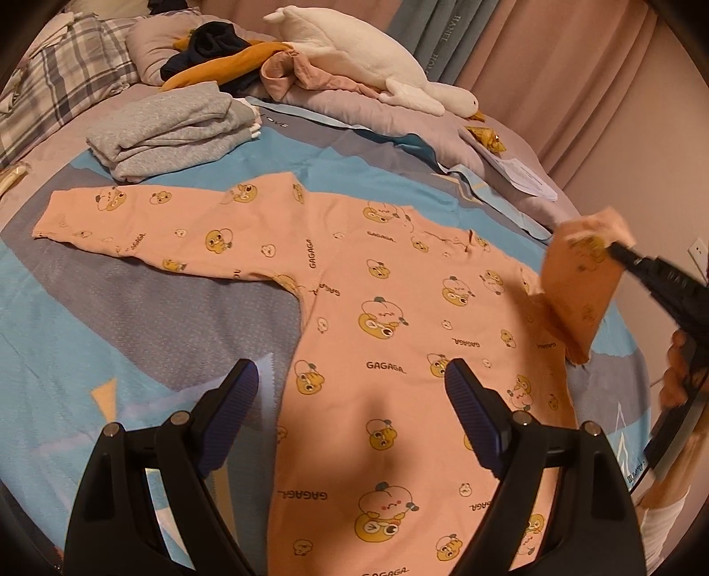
depth from camera for the spot at pixel <280, 308>
Tell me briefly. Around 8 inches.
I want to know how far the spot at pixel <561, 425> is from the camera. Tell me briefly. I'd estimate 9 inches.
What's the z-distance of the spot at pixel <272, 73> from the camera? Tell me briefly. Roughly 17 inches.
Compute the depth of the spot at pixel <296, 363> in camera coordinates. Tell me briefly. That's 7 inches.
